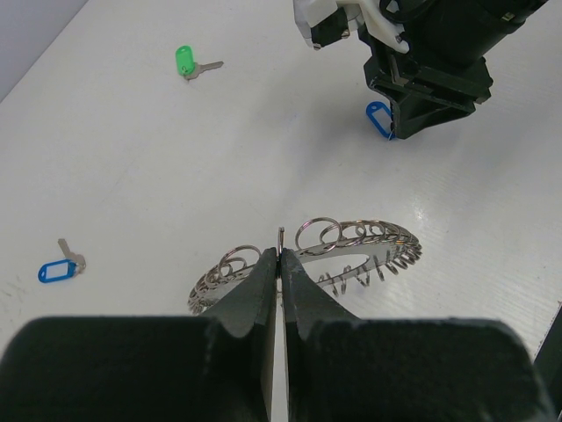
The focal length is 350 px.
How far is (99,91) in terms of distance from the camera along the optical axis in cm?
45.6

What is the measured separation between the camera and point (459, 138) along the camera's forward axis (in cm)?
34.0

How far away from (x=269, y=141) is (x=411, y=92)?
0.550 feet

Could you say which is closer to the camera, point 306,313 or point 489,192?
point 306,313

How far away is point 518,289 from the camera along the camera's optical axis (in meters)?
0.292

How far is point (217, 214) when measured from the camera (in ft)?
1.209

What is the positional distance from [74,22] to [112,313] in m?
0.435

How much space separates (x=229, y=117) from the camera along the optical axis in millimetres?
402

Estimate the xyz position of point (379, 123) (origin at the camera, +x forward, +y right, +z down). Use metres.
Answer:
(0.361, 0.102, -0.097)

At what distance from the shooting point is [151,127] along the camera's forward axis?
421 millimetres

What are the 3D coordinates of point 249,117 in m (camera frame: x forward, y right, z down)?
(0.396, -0.038, -0.114)

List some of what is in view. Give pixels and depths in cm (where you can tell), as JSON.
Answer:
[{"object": "blue tag", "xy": [378, 119], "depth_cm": 36.3}, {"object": "pale blue key", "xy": [56, 271], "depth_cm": 38.3}, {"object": "keyring", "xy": [360, 249]}, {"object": "green key", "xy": [184, 61], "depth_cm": 43.3}]

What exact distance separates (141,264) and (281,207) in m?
0.162

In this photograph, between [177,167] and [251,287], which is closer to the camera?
[251,287]

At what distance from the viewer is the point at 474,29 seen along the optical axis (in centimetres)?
21.1

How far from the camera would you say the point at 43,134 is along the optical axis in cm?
45.3

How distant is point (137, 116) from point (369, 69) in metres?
0.305

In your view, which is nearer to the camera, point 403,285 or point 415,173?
point 403,285
